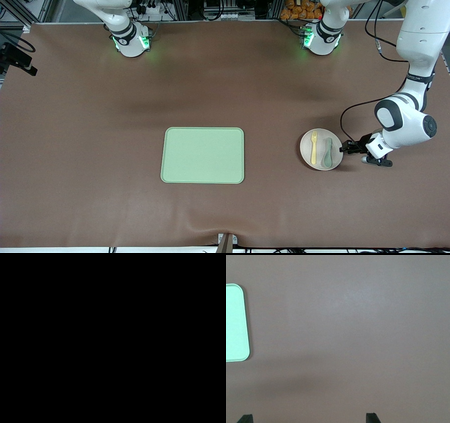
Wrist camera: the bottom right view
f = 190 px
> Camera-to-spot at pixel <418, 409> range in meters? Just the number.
0.708
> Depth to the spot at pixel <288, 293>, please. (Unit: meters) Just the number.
0.645
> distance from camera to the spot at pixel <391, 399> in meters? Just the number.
0.698
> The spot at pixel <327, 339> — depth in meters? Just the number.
0.666
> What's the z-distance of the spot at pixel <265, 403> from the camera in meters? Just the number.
0.670
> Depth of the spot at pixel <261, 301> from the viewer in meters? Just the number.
0.640
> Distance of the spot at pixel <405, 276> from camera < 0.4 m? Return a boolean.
false
